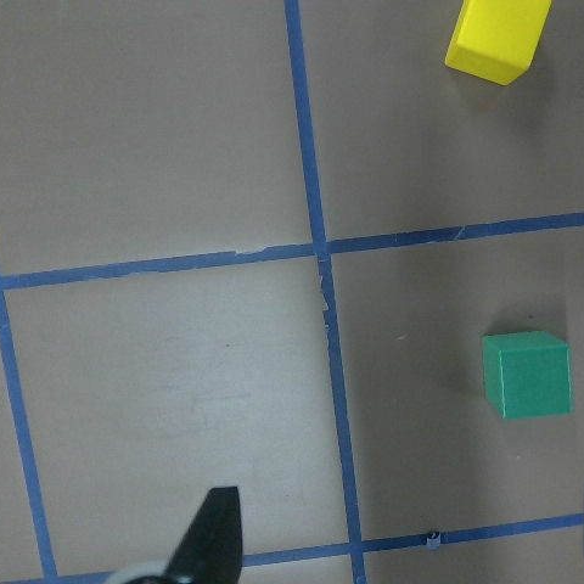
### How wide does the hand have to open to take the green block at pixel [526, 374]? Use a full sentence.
Side to side, the width of the green block at pixel [526, 374] is about 6.3 centimetres.

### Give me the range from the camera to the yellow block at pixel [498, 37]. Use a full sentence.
The camera sees the yellow block at pixel [498, 37] at a depth of 35.4 centimetres.

